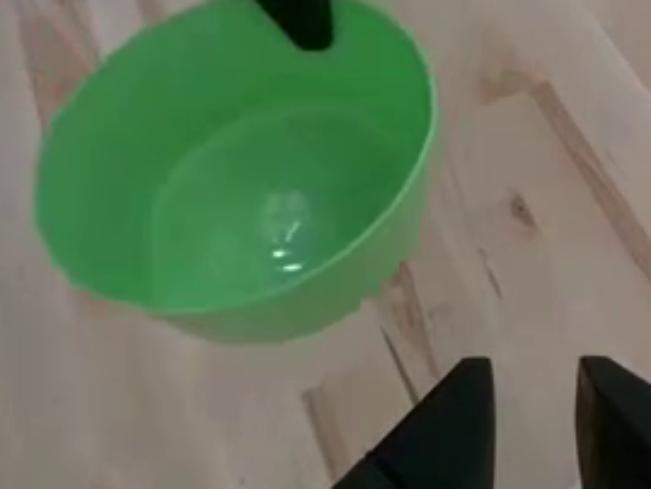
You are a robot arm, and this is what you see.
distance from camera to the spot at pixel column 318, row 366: 14.1 inches
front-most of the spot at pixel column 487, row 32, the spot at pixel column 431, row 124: the spot at pixel column 431, row 124
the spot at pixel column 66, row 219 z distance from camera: 9.8 inches
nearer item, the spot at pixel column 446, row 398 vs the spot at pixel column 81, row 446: the spot at pixel column 446, row 398
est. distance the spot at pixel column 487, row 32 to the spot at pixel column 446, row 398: 15.1 inches
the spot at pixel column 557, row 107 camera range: 15.8 inches
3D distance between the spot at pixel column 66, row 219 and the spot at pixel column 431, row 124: 4.4 inches
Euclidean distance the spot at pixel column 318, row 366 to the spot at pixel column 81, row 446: 4.3 inches
